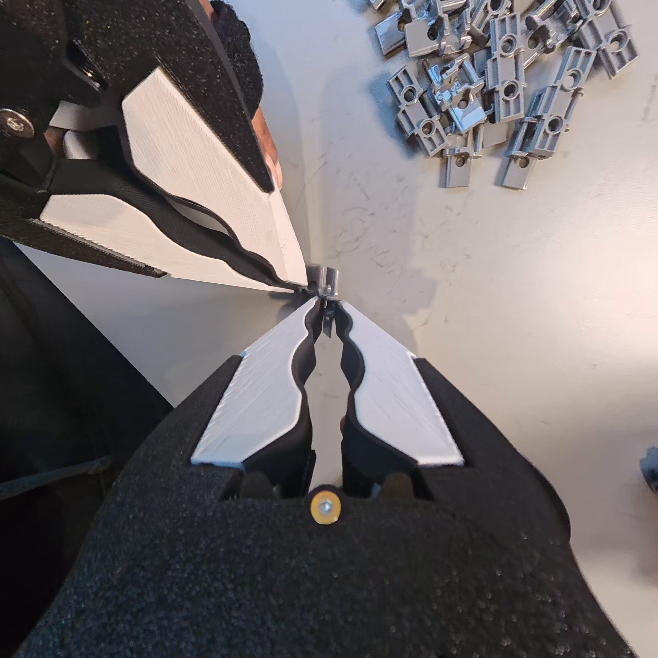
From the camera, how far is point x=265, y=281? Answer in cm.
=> 13.4
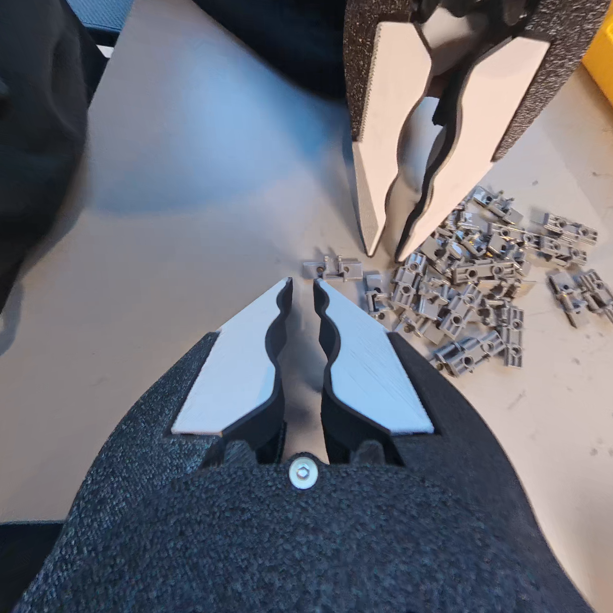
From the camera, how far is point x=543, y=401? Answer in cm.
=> 16.1
